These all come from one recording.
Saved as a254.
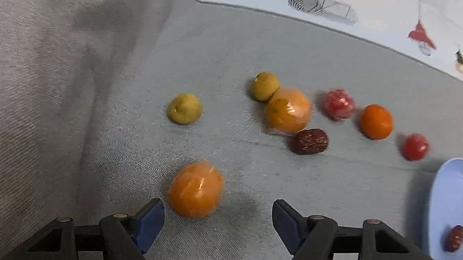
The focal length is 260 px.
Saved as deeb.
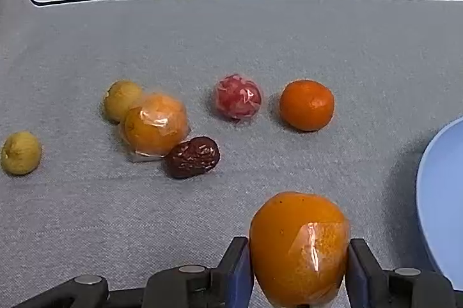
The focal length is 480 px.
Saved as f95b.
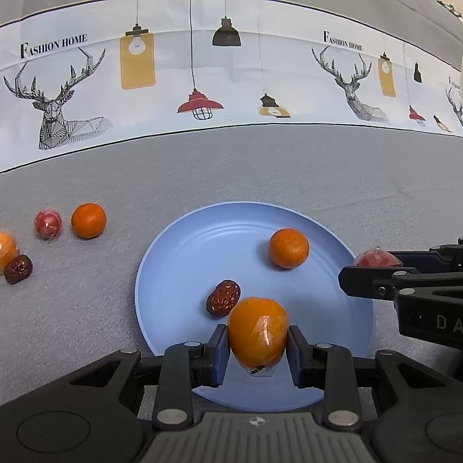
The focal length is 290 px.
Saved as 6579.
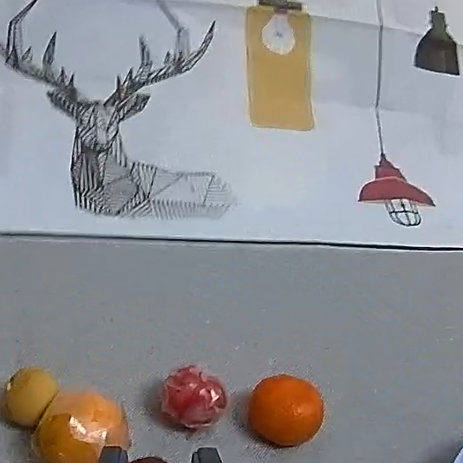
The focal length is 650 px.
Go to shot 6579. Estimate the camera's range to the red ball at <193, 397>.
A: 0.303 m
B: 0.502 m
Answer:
A
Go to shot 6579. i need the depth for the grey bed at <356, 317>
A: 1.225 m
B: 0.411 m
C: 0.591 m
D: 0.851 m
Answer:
B
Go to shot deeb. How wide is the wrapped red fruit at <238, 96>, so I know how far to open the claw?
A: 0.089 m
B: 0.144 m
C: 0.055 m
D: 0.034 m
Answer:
D
